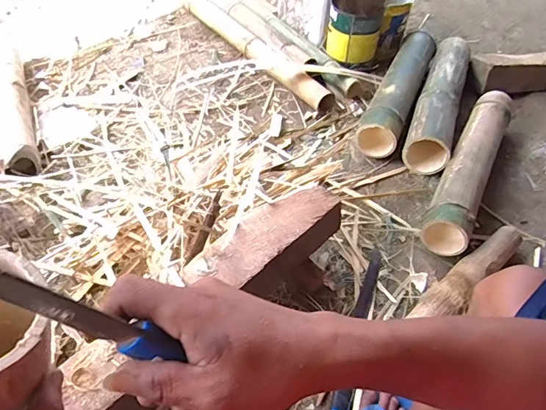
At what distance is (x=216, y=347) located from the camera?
22.3 centimetres

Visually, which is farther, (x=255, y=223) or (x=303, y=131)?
(x=303, y=131)

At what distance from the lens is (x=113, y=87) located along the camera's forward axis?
1431 mm

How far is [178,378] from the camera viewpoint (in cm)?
22.7

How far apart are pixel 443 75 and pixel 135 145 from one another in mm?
919

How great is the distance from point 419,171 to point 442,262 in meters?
0.286

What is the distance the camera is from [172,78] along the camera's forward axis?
144.8 centimetres

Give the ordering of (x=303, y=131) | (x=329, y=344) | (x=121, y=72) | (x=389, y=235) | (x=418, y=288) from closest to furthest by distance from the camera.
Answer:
(x=329, y=344)
(x=418, y=288)
(x=389, y=235)
(x=303, y=131)
(x=121, y=72)

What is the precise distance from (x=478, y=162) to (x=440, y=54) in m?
0.587

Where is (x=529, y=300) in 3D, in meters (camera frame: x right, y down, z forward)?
(0.295, 0.110, 0.492)

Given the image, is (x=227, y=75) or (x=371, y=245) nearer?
(x=371, y=245)

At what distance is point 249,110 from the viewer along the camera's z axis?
140.4 centimetres

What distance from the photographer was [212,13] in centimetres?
171.8

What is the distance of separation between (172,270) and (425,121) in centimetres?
76.4

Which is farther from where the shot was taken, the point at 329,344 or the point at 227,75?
the point at 227,75

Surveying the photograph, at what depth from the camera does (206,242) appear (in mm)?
942

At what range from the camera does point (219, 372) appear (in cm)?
22.3

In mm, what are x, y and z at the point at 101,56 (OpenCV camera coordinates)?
(-614, -532, 1609)

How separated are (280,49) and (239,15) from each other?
284 millimetres

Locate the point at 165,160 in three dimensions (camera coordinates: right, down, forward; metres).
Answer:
(-0.254, -0.104, 1.049)

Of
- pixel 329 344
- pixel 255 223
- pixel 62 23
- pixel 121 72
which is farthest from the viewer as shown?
pixel 62 23

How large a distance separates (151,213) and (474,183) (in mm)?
735

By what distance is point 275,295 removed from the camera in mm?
905
